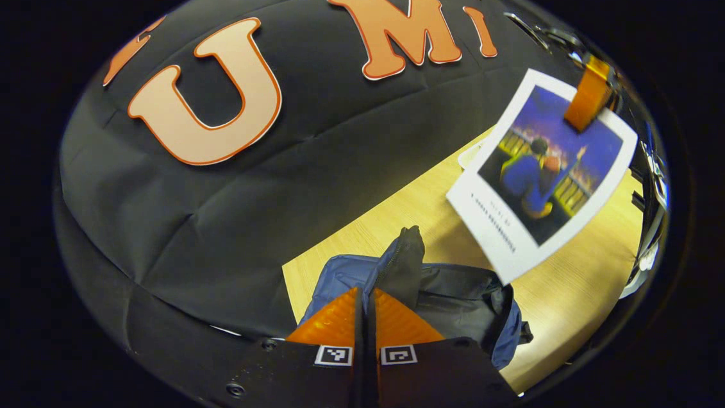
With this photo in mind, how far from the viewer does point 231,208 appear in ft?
1.367

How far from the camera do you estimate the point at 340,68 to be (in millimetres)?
322

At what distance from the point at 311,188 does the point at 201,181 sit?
270mm

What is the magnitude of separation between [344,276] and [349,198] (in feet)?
0.867

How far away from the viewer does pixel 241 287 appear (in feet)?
1.575

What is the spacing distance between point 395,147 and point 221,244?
0.549m

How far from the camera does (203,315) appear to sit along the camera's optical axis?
0.357 metres

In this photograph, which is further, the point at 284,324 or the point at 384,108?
the point at 284,324

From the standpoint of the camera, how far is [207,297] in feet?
1.261

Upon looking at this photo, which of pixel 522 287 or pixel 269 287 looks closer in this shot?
pixel 522 287

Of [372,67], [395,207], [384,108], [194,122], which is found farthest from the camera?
[395,207]

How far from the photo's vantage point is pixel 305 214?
531 millimetres

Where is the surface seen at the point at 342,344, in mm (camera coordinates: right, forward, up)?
(-8, 72, -72)

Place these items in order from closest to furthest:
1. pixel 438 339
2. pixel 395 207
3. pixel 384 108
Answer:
pixel 438 339 < pixel 384 108 < pixel 395 207

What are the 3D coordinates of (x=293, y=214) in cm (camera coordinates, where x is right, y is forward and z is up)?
(-18.1, 51.3, -3.1)

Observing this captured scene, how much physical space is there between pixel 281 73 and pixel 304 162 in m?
0.230

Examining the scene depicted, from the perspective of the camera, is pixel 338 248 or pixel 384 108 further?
pixel 338 248

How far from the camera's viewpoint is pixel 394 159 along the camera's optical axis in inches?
21.72

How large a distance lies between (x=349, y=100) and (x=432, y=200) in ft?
1.244

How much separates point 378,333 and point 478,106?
789 mm

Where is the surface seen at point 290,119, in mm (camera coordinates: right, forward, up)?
(-142, 359, 191)

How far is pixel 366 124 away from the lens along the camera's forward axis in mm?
440

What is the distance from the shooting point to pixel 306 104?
0.351 meters
